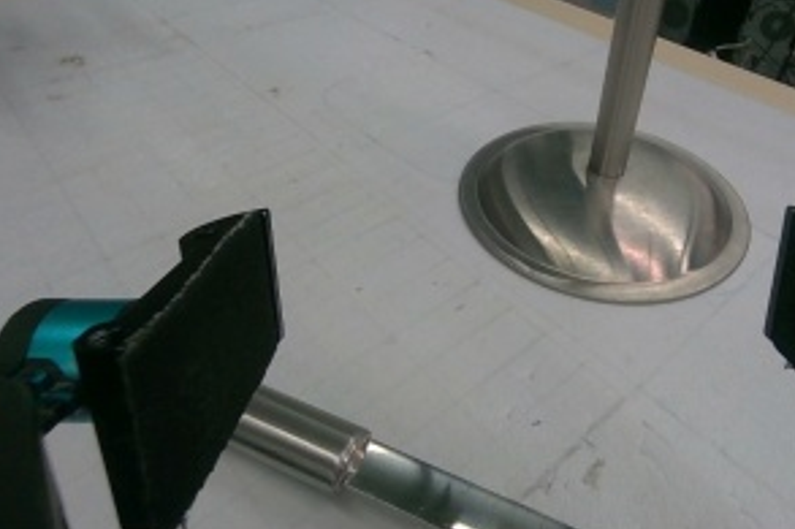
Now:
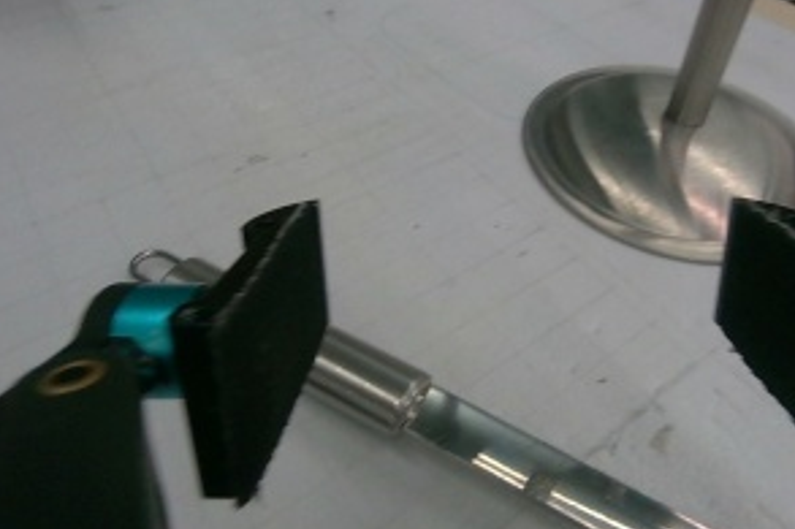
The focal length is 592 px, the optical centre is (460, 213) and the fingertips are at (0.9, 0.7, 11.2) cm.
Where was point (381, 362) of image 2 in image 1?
[321, 421]
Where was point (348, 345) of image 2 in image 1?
[289, 407]
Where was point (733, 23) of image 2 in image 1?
[638, 73]
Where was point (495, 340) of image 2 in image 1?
[434, 392]
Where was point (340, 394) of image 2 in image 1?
[282, 456]
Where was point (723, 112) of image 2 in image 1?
[642, 161]
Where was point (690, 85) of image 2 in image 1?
[607, 137]
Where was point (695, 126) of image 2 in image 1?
[617, 175]
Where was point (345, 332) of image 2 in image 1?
[287, 395]
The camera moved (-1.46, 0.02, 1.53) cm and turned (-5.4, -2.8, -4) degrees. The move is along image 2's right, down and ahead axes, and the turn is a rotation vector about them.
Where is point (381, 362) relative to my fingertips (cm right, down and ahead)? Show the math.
Same point in image 1: (321, 421)
Lens distortion: small
Corrected for the turn = (321, 421) rotated by (5.4, 2.8, 4) degrees = (343, 350)
Shift in x = 343 − 381 = -38 px
Pixels from centre = 343 − 460 = -117 px
Depth = (focal length × move right − pixels from centre × move ahead) / shift = (592 × (-1.46) − (-117) × 1.53) / (-38) = (-864.32 − (-179.01)) / (-38) = -685.31 / (-38) = 18.0 cm
Right of the camera = (x − centre x) × depth / focal length = (381 − 460) × 18.0 / 592 = -2.4 cm
Down from the camera = (y − centre y) × depth / focal length = (362 − 213) × 18.0 / 592 = 4.5 cm
Offset = (right, down, depth) − fingertips = (-2.4, 4.5, 18.0) − (0.9, 0.7, 11.2) = (-3.3, 3.8, 6.8) cm
Would closing now pinch that exact spot? no
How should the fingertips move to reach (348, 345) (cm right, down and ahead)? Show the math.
Same point in image 1: (289, 407)
Lens distortion: small
Corrected for the turn = (289, 407) rotated by (5.4, 2.8, 4) degrees = (313, 334)
Shift in x = 313 − 348 = -35 px
Pixels from centre = 313 − 460 = -147 px
Depth = (focal length × move right − pixels from centre × move ahead) / shift = (592 × (-1.46) − (-147) × 1.53) / (-35) = (-864.32 − (-224.91)) / (-35) = -639.41 / (-35) = 18.3 cm
Right of the camera = (x − centre x) × depth / focal length = (348 − 460) × 18.3 / 592 = -3.5 cm
Down from the camera = (y − centre y) × depth / focal length = (345 − 213) × 18.3 / 592 = 4.1 cm
Offset = (right, down, depth) − fingertips = (-3.5, 4.1, 18.3) − (0.9, 0.7, 11.2) = (-4.4, 3.4, 7.1) cm
Would closing now pinch that exact spot? no
